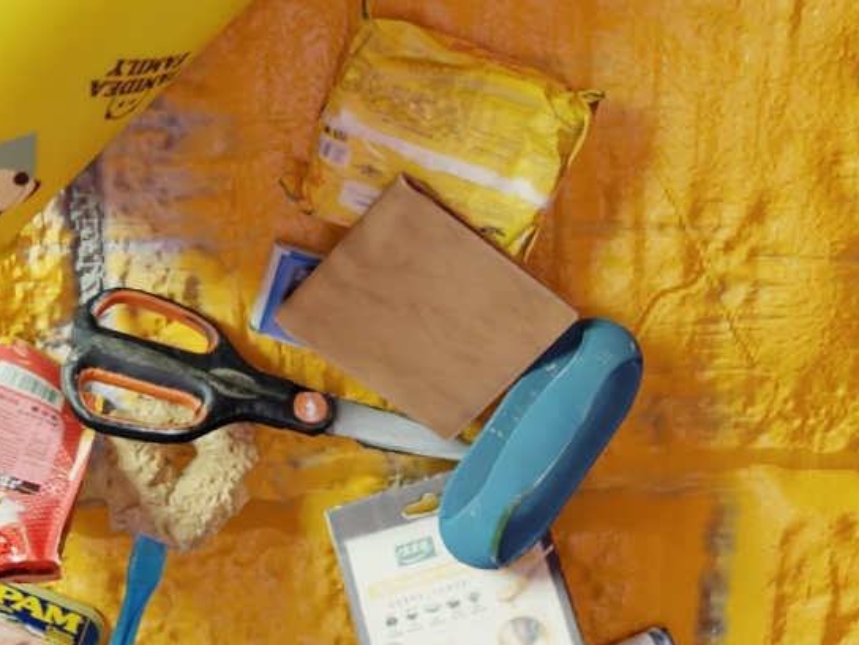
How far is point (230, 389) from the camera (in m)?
0.737
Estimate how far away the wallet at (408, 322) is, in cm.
71.2
